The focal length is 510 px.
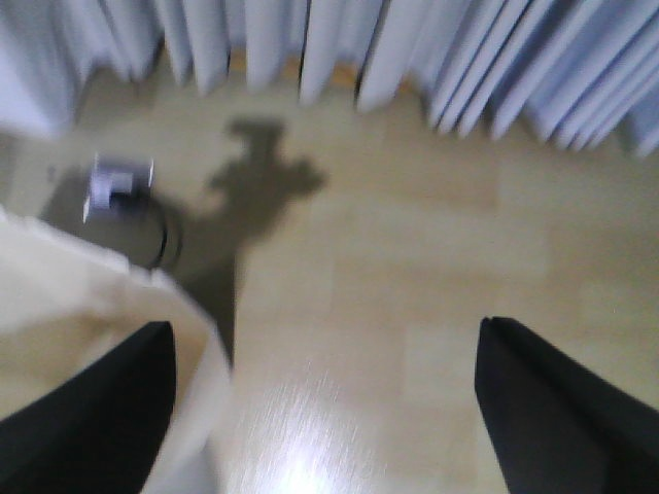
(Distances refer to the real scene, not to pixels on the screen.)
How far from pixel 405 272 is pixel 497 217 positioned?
0.253m

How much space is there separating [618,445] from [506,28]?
1.012 meters

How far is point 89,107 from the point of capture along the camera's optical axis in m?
1.077

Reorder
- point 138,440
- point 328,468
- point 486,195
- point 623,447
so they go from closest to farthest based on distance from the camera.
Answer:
point 623,447 < point 138,440 < point 328,468 < point 486,195

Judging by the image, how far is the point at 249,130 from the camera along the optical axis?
1086mm

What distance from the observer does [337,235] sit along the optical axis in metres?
1.011

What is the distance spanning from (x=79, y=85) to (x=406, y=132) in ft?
2.427

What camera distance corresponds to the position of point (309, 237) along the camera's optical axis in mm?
991

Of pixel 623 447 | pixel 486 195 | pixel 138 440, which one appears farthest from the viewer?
pixel 486 195

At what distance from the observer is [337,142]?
3.633 ft

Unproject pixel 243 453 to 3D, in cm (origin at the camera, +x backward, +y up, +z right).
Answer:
(-90.6, -39.4, -15.3)

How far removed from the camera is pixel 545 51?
1010mm

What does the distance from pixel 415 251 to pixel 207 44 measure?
2.031ft

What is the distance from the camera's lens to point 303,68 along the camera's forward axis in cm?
116.7

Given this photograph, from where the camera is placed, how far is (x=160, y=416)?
120 millimetres

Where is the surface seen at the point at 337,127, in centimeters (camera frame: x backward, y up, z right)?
(-112.1, 22.8, 1.5)

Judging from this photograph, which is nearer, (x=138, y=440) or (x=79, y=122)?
(x=138, y=440)

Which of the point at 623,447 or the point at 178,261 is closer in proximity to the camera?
the point at 623,447

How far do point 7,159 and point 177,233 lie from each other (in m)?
0.415

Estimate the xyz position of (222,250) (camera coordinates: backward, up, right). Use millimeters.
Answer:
(-982, -39, -207)

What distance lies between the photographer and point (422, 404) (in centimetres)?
94.9

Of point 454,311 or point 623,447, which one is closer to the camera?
point 623,447

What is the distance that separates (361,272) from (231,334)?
11.05 inches
